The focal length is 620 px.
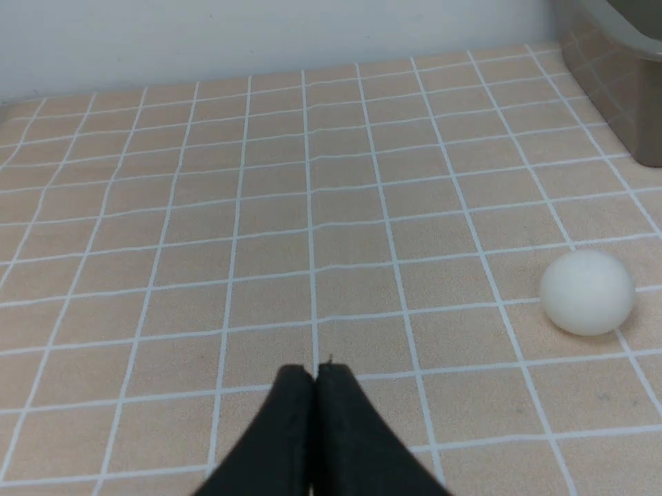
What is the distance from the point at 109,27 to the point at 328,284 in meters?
0.34

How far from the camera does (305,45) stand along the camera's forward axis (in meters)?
0.55

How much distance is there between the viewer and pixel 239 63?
0.56m

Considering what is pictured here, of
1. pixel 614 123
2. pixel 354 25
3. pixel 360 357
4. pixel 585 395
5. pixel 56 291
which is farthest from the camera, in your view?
pixel 354 25

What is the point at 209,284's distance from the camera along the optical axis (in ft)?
1.14

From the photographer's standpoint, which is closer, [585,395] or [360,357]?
[585,395]

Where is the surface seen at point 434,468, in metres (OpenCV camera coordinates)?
(0.041, 0.089, 0.252)

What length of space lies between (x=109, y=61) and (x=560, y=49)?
1.260ft

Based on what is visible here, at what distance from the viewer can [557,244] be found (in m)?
0.35

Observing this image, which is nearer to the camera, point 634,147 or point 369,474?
point 369,474

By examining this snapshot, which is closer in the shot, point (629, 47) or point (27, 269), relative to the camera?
point (629, 47)

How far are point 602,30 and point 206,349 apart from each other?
273 millimetres

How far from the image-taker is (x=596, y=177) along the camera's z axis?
1.275 ft

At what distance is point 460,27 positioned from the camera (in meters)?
0.54

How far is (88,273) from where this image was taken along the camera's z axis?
0.36m

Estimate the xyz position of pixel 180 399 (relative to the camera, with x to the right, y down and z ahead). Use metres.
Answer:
(-0.071, 0.071, 0.289)

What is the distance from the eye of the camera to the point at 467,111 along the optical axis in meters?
0.47

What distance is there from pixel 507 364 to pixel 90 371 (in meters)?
0.20

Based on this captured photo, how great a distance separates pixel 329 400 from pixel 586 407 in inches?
8.10

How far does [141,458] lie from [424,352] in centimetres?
13.7

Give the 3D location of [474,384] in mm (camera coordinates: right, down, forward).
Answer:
(64, 61, 282)

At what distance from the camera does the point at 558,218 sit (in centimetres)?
36.3

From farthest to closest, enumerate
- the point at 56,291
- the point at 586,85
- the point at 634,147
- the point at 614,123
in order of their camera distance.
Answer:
the point at 586,85 → the point at 614,123 → the point at 634,147 → the point at 56,291
